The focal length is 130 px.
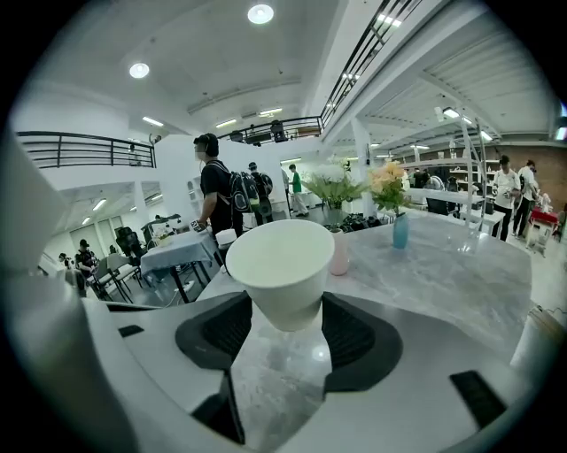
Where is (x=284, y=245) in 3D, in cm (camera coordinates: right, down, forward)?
(-0.1, 1.1, 8.1)

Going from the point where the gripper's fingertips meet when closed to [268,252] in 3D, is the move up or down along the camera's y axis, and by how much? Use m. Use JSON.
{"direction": "up", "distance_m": 0.038}

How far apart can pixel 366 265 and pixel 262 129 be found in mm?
5544

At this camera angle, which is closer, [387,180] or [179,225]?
[387,180]

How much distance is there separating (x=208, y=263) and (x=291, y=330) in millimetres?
1089

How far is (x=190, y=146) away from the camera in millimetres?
2812

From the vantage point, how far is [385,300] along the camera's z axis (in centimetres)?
22.7

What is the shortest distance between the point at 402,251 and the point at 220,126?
6.26 m

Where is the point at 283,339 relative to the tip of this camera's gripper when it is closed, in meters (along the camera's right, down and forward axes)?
(0.001, 0.152, 0.097)

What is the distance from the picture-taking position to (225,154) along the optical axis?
9.701 ft

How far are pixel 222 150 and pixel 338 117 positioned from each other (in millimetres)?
3089

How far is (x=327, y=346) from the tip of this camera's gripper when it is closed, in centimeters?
17.8

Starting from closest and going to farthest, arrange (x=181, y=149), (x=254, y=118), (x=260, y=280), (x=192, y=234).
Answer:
(x=260, y=280), (x=192, y=234), (x=181, y=149), (x=254, y=118)

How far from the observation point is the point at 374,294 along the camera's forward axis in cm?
25.4

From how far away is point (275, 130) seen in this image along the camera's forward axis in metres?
4.22

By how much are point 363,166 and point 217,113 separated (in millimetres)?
5444

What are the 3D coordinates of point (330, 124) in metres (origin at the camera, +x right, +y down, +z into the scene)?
(1.272, -3.093, 3.296)

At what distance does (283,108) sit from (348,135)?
2.94 metres

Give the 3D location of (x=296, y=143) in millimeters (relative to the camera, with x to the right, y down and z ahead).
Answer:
(323, -3002, 4296)

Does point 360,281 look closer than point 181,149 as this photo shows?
Yes

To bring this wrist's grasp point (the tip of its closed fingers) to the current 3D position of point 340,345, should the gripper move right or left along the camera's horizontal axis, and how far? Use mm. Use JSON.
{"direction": "right", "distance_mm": 38}

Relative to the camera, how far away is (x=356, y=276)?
0.33 metres

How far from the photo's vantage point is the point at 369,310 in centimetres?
5.6

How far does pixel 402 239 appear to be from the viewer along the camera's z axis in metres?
0.37

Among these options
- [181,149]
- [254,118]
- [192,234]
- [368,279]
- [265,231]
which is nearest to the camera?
[265,231]

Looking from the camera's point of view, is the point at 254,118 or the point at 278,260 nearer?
the point at 278,260

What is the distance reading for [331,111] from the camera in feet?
10.68
